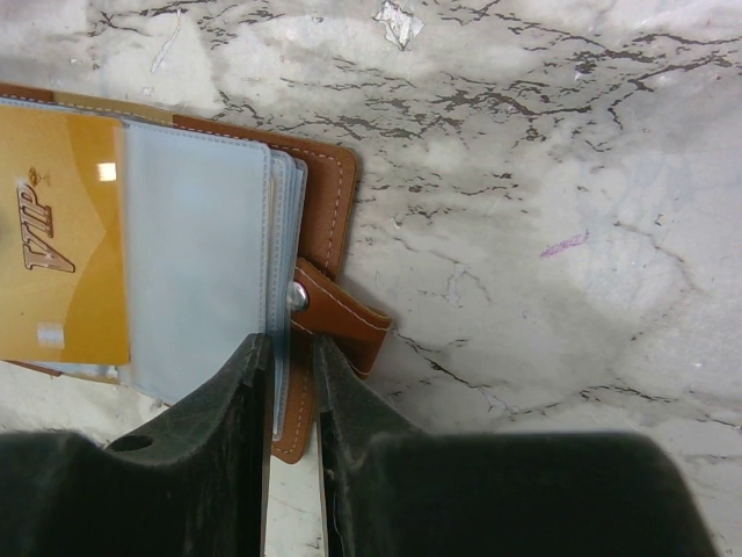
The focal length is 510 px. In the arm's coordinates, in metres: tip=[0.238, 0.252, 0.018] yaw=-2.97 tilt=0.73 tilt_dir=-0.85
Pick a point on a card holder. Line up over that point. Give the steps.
Card holder: at (331, 161)
Spot straight below the gripper: (294, 344)
Offset right in the picture ≈ 0.011 m
Offset up in the picture ≈ 0.053 m
Picture right, in the arm's axes = (cos(yaw), sin(yaw)) = (cos(-2.97), sin(-2.97)) = (-0.985, -0.171)
Picture up, in the arm's axes = (-sin(yaw), cos(yaw)) = (0.171, -0.985)
Move = offset right × picture right + offset up × picture up = 0.011 × (-0.985, -0.171) + 0.053 × (0.171, -0.985) = (-0.002, -0.054) m
Goal = tip + move = (0.238, 0.252) + (-0.002, -0.054) = (0.236, 0.198) m
Distance to move = √((-0.002)² + (-0.054)²) = 0.054 m
Lined up to begin with (within 0.02 m)? 0.054 ≥ 0.02, so no
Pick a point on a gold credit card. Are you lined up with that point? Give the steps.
Gold credit card: at (27, 161)
Spot straight below the gripper: (294, 344)
Offset right in the picture ≈ -0.074 m
Offset up in the picture ≈ 0.053 m
Picture right, in the arm's axes = (cos(yaw), sin(yaw)) = (cos(-2.97), sin(-2.97)) = (-0.985, -0.171)
Picture up, in the arm's axes = (-sin(yaw), cos(yaw)) = (0.171, -0.985)
Move = offset right × picture right + offset up × picture up = -0.074 × (-0.985, -0.171) + 0.053 × (0.171, -0.985) = (0.082, -0.040) m
Goal = tip + move = (0.238, 0.252) + (0.082, -0.040) = (0.320, 0.212) m
Distance to move = √(0.082² + (-0.040)²) = 0.091 m
Lined up (within 0.02 m)? 0.091 ≥ 0.02, so no
